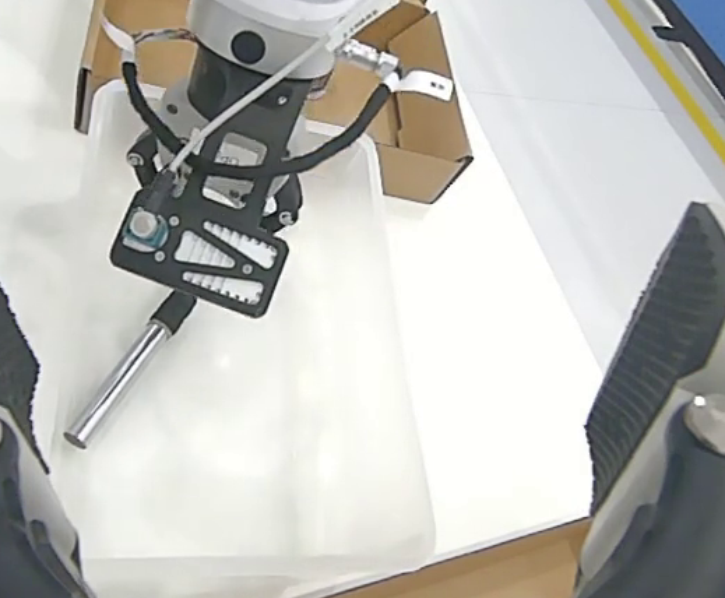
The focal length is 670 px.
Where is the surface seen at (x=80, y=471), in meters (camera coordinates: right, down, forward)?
(-0.157, 0.095, 0.390)

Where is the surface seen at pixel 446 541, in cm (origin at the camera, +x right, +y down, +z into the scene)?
(5.1, 15.4, 46.3)

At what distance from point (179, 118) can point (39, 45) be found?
0.817 feet

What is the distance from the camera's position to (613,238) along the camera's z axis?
1604mm

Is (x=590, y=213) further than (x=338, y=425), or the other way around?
(x=590, y=213)

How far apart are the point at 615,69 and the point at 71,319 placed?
193.4 centimetres

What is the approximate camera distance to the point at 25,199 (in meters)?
0.440

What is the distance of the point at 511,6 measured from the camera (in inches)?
76.01

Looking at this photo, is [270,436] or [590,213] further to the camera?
[590,213]

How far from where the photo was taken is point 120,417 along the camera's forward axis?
16.17 inches

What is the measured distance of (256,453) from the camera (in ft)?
1.427

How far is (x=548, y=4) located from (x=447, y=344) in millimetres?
1847

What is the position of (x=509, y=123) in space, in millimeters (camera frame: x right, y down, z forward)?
(365, -431, 1666)

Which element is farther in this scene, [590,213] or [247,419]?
[590,213]

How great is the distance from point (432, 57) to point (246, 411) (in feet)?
1.159

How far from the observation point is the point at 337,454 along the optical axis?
0.454m

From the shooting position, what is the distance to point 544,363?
1.829 feet

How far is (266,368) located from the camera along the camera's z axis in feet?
1.509

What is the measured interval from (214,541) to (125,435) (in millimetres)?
78

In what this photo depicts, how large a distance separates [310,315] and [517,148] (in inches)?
50.22

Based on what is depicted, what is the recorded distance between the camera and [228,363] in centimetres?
45.1
